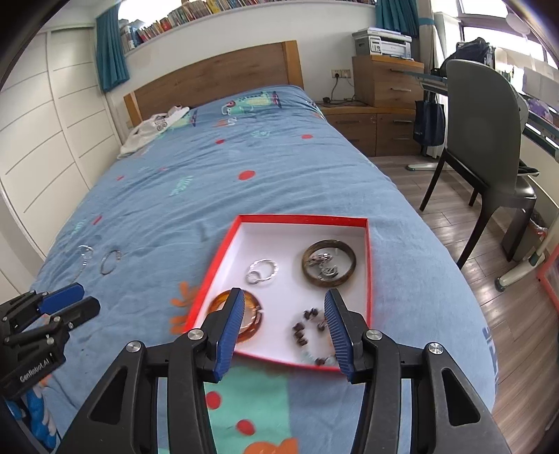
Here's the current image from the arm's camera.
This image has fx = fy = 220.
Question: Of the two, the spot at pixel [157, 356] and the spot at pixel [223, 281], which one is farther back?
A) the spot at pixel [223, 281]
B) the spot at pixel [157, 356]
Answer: A

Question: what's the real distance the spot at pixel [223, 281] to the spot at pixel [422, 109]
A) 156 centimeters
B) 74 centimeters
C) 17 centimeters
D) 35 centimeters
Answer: A

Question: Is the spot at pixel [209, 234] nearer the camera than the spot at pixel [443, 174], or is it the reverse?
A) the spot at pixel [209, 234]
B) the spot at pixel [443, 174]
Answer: A

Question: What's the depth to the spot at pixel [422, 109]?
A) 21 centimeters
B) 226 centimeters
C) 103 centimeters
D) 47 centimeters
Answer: C

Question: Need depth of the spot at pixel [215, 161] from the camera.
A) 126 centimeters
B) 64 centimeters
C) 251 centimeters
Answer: B

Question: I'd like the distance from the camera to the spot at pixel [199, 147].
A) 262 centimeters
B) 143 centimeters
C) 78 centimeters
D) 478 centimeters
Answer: C

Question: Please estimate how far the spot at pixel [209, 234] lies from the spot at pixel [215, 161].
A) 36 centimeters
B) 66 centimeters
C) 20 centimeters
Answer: A

